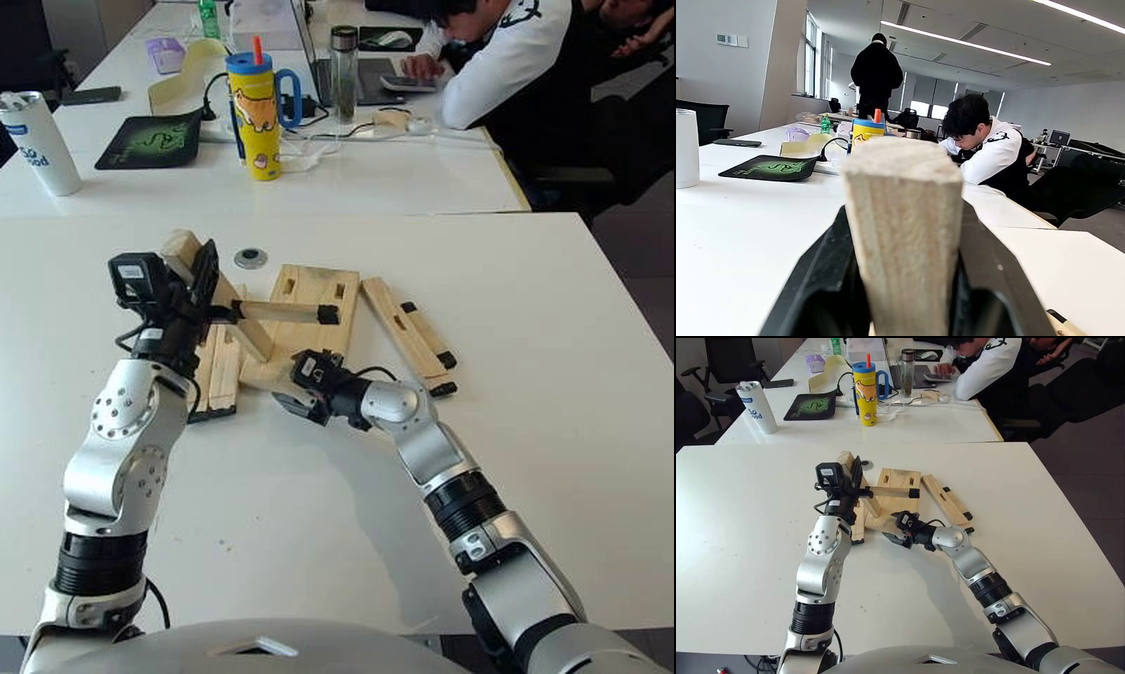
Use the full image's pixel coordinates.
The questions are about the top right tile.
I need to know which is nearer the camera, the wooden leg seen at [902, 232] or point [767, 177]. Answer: the wooden leg seen at [902, 232]
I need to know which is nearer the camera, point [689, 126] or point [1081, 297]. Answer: point [1081, 297]
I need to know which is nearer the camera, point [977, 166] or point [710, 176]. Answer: point [710, 176]
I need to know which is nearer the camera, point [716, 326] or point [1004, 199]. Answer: point [716, 326]
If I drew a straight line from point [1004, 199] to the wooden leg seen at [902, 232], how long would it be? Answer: 74.1cm
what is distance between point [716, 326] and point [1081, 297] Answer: 47.5cm
